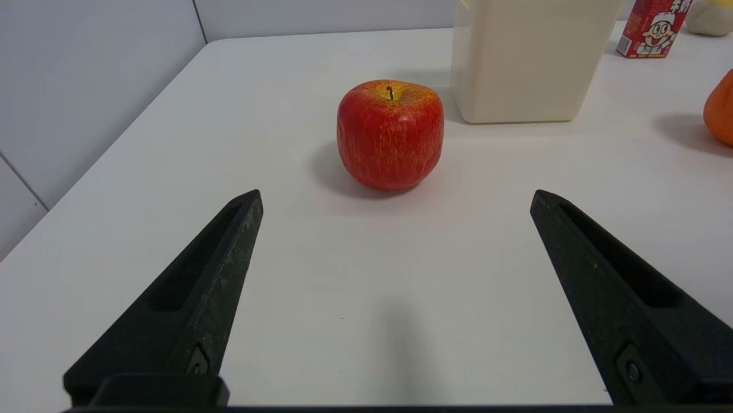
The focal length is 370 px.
Q: Do you know how wide the apple is? Answer in a sentence.
A: Edge to edge, the apple spans 71 millimeters.
Q: Looking at this photo, what's the depth of the apple? Answer in a sentence.
A: The apple appears at a camera distance of 226 millimeters.
